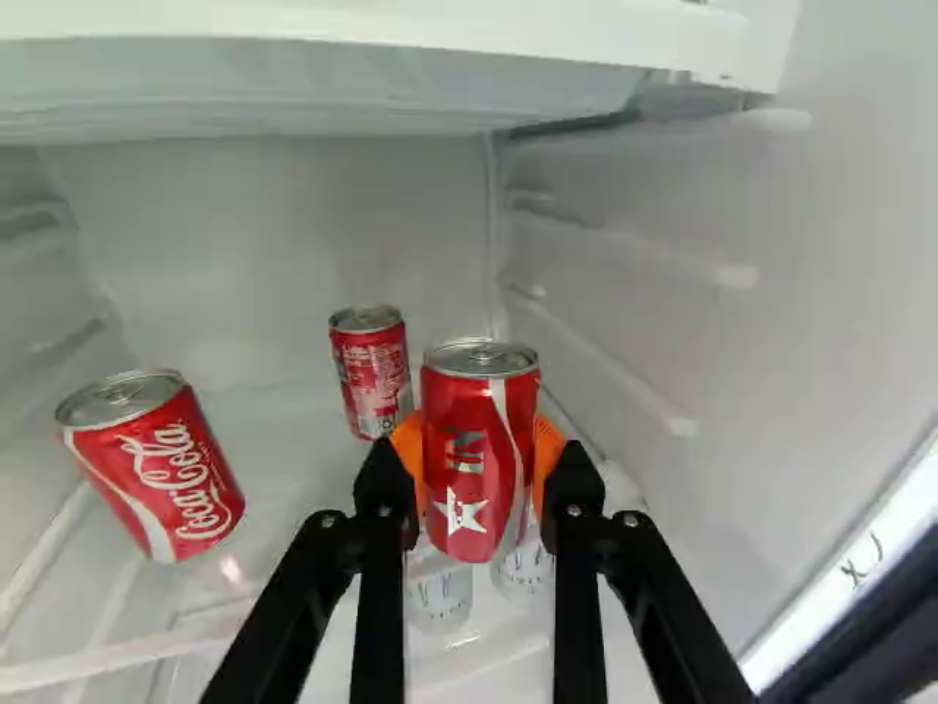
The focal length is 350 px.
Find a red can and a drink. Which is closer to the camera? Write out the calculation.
Red can: pixel (135, 429), depth ≈ 16.4 cm
Drink: pixel (370, 336), depth ≈ 25.2 cm
Comparison: 16.4 < 25.2
Closer: red can
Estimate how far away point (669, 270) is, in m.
0.193
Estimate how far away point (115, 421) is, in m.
0.160
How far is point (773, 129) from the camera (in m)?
0.135
